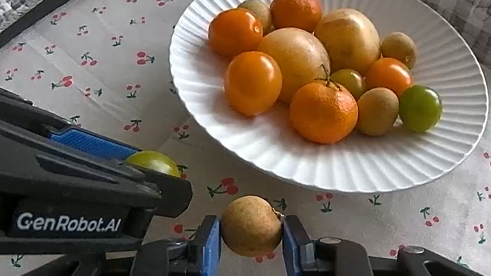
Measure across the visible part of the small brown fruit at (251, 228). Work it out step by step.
Actual size ≈ 2.3 cm
Edge pixels: (251, 195), (251, 257)
Apparent size = 257 - 195 = 62 px
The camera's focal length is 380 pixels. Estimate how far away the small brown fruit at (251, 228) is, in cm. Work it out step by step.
Depth = focal length * actual size / apparent size = 380 * 2.3 / 62 = 14.1 cm
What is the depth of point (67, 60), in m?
0.28
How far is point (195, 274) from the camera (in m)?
0.09
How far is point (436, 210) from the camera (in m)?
0.21
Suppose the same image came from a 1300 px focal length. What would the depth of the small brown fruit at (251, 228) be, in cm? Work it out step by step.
Depth = focal length * actual size / apparent size = 1300 * 2.3 / 62 = 48.2 cm
